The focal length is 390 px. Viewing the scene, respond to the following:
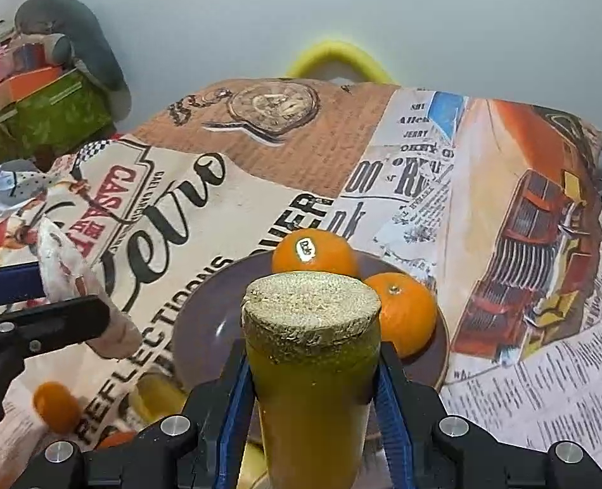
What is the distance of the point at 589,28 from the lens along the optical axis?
84.0 cm

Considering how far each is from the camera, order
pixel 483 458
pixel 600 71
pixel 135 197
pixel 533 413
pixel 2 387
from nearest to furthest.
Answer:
pixel 483 458 < pixel 2 387 < pixel 533 413 < pixel 135 197 < pixel 600 71

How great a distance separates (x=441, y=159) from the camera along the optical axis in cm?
42.0

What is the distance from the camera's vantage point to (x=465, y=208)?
14.09 inches

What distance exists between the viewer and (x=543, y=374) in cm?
22.7

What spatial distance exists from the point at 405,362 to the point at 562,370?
0.119m

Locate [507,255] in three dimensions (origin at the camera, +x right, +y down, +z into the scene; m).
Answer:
(0.185, 0.009, 0.316)

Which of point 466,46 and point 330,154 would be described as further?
point 466,46

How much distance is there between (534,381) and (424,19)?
115.2 centimetres

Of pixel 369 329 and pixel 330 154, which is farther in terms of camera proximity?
pixel 330 154

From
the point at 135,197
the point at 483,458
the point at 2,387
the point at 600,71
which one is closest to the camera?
the point at 483,458

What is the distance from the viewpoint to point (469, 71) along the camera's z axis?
1.093m

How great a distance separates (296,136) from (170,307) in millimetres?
287

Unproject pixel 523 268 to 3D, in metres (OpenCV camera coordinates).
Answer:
(0.194, 0.020, 0.304)

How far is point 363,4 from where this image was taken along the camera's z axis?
1.057 m

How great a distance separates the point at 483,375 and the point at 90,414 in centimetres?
28.3

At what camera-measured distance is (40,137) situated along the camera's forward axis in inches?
47.46

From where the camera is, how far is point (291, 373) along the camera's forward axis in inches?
3.78

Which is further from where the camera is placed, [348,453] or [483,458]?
[348,453]

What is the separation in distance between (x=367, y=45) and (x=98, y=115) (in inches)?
44.77

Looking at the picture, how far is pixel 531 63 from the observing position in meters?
0.997

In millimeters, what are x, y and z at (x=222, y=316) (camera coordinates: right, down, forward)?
(-60, 55, 295)

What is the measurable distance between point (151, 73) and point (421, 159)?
136.2 cm
